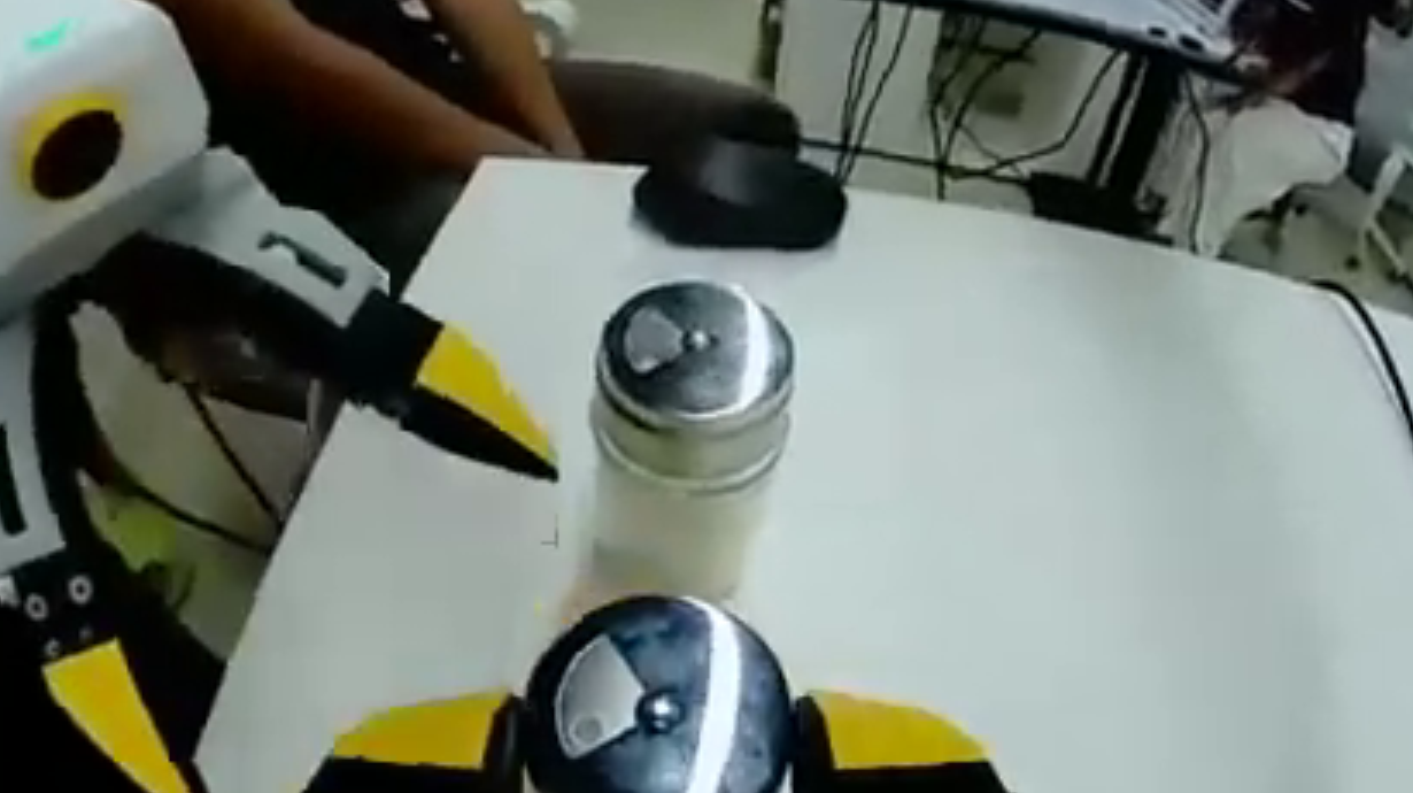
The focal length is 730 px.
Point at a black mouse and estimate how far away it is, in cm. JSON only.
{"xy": [722, 194], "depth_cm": 33.1}
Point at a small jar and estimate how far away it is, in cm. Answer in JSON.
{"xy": [690, 360], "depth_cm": 15.8}
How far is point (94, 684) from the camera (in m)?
0.11
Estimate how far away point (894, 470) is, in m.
0.25
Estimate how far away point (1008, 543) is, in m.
0.23
